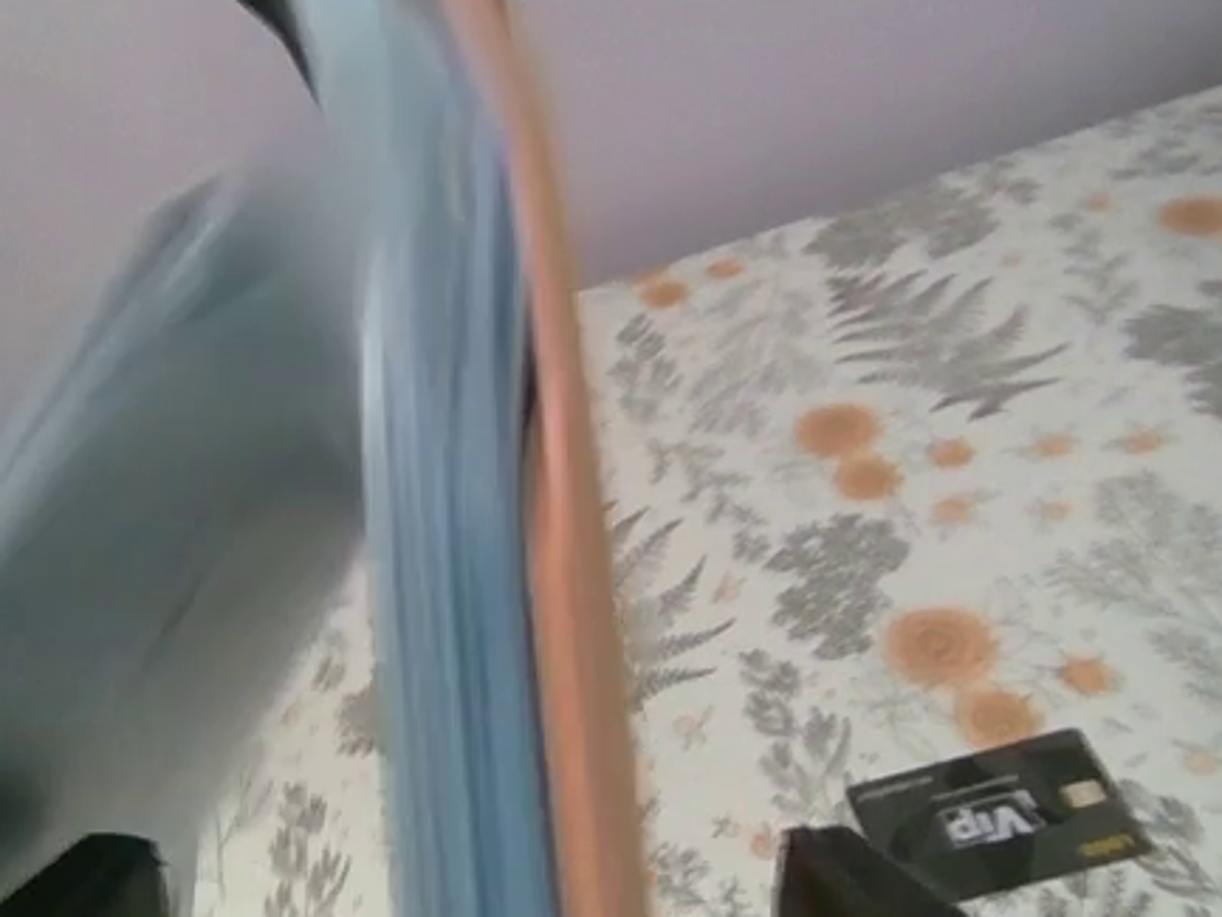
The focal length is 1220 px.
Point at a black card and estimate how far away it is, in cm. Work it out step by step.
Position in the image: (1006, 819)
Edges: (981, 754), (1017, 887)
Size in the image = √((1017 − 981)² + (887 − 754)²) = 138 px
Real size ≈ 4.9 cm
Depth = focal length × real size ÷ size in the image = 1220 × 4.9 ÷ 138 = 43.3 cm
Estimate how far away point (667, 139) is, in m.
0.755
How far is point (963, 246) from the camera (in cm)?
67.8
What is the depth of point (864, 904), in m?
0.079
